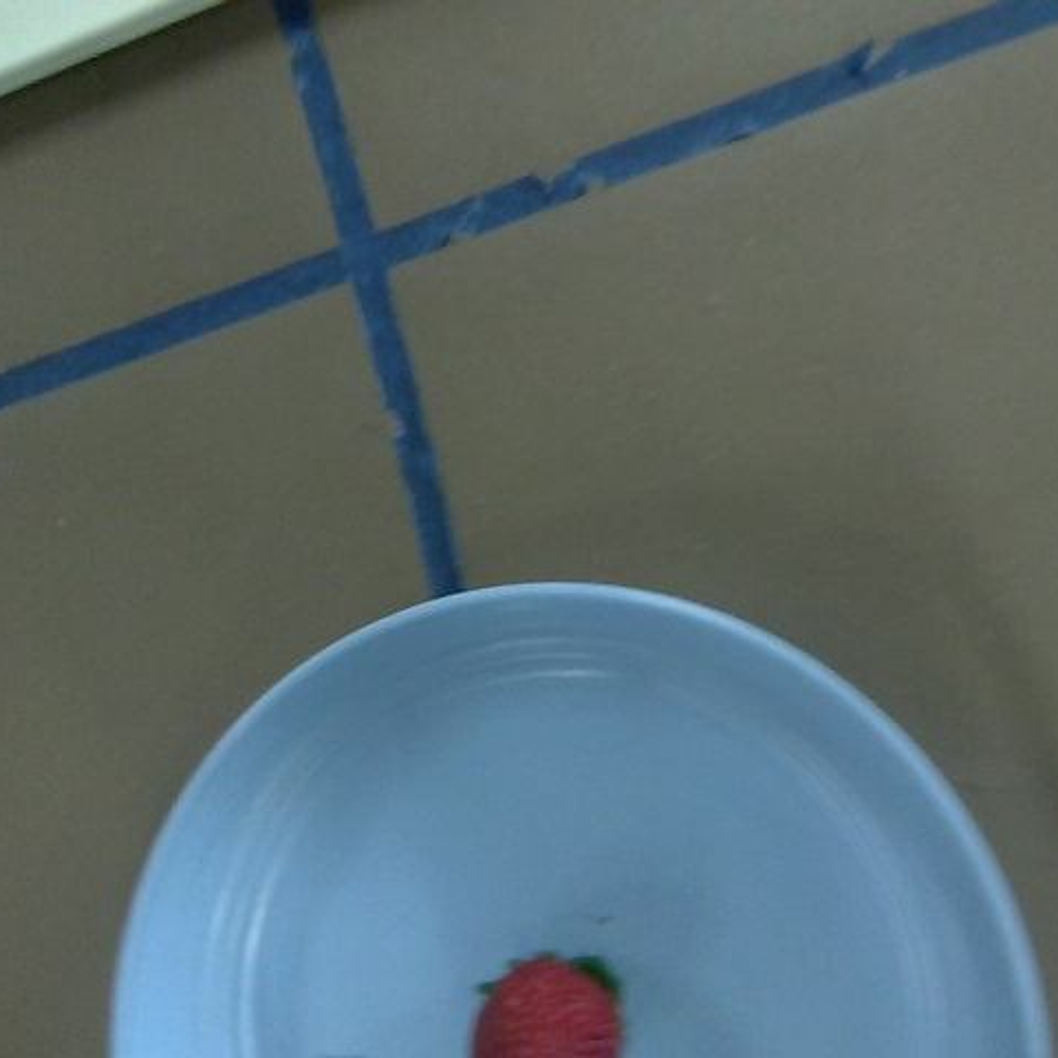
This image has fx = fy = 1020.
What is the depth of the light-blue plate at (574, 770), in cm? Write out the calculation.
Physical span: about 17.3 cm
Edges: (168, 821), (968, 821)
Span in pixels = 968 - 168 = 800 px
Depth = focal length * physical span / span in pixels = 1020 * 17.3 / 800 = 22.1 cm
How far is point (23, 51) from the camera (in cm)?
26.7
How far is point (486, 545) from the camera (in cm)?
25.0
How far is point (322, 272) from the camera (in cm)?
26.1
